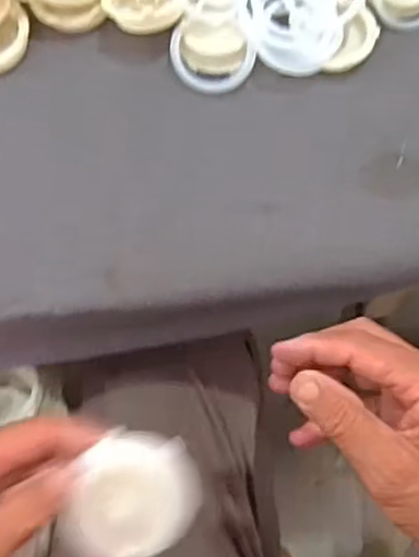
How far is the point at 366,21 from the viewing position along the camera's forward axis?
456mm

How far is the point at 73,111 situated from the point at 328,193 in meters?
0.179

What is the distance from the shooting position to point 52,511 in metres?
0.333

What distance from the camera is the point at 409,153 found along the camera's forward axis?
0.442m

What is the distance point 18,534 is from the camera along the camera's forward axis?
1.071ft

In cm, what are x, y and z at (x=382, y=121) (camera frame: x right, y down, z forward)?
(11.6, -10.6, 45.1)

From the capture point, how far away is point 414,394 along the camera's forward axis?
332 mm

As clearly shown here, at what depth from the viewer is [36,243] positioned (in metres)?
0.451

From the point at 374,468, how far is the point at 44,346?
0.772 ft

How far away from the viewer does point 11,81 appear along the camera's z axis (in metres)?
0.483

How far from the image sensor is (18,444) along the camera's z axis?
0.352 m

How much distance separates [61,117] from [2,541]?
263mm

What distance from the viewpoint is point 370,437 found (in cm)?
32.9

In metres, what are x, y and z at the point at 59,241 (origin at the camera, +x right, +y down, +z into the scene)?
(-0.091, -0.025, 0.449)

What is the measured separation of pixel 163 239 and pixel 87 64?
0.461ft

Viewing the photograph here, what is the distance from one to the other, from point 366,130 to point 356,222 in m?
0.066

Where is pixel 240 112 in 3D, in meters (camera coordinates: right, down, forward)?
(0.021, -0.112, 0.462)
